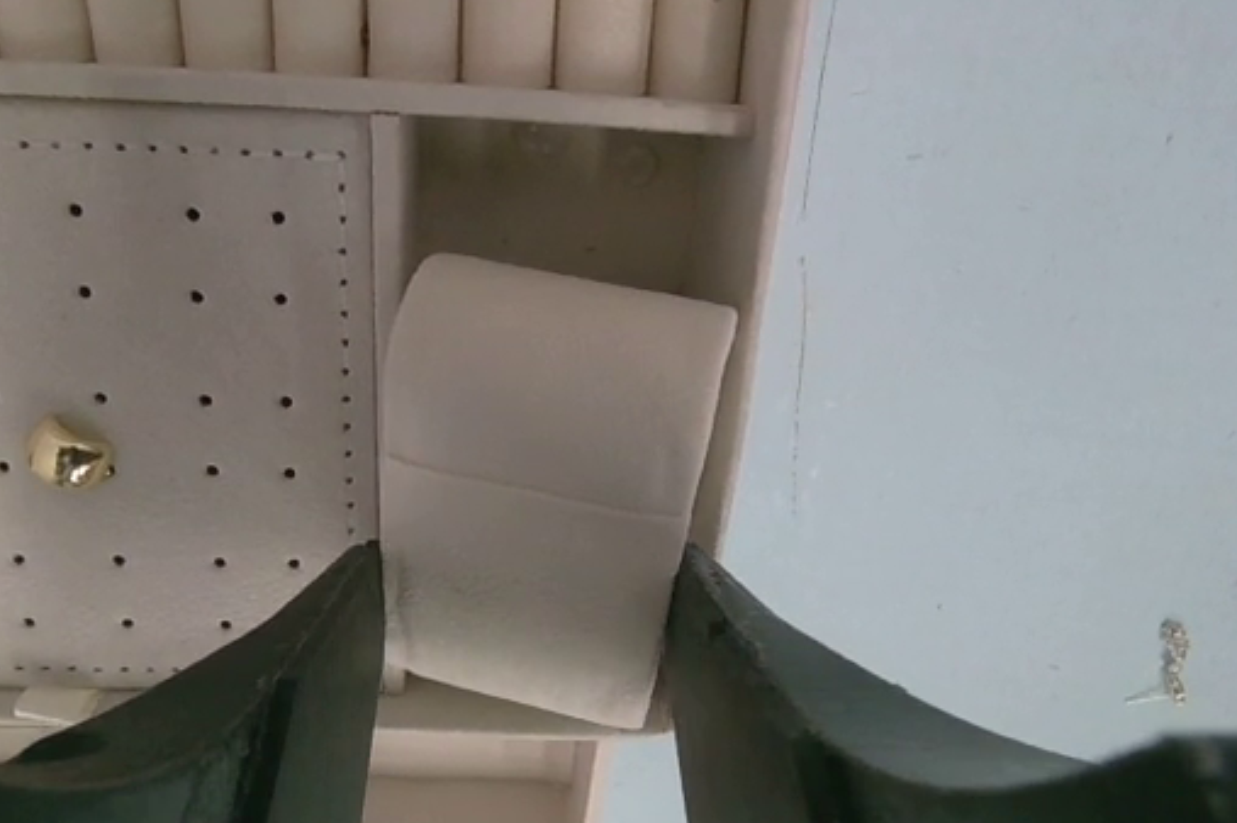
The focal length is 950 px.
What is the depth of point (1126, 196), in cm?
21.1
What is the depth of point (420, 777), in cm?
27.0
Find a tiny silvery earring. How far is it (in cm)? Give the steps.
Pixel: (69, 458)
Opposite edges: (29, 439), (105, 477)
Size in pixels = sqrt((105 - 29)^2 + (477 - 439)^2) = 85 px
True size ≈ 1.3 cm
Depth = focal length * true size / size in pixels = 950 * 1.3 / 85 = 14.5 cm
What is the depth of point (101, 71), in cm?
12.7
